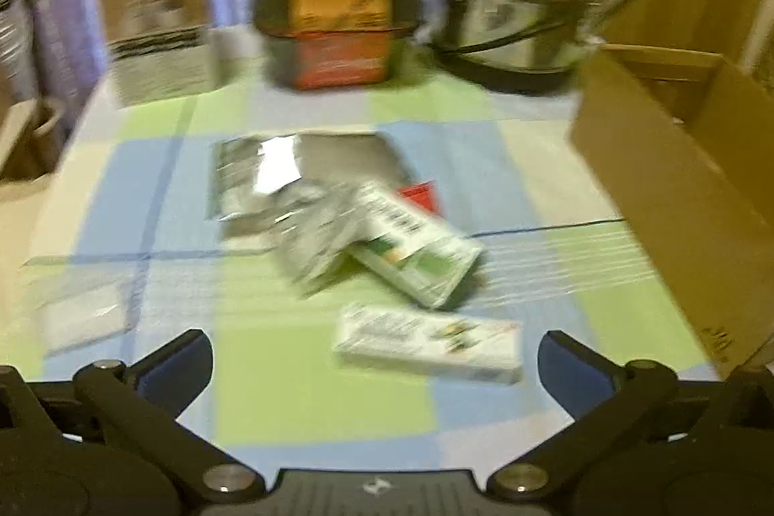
### Would the part of the white carton at (155, 13) survive a crop that discards the right half of the image?
yes

### If this image were mirrored top-to-bottom, would the steel kettle then be to the right or left of the silver foil pouch?
right

### Consider two statements: the steel kettle is to the right of the silver foil pouch, and the steel kettle is to the left of the silver foil pouch. Which statement holds, the first claim or the second claim?
the first claim

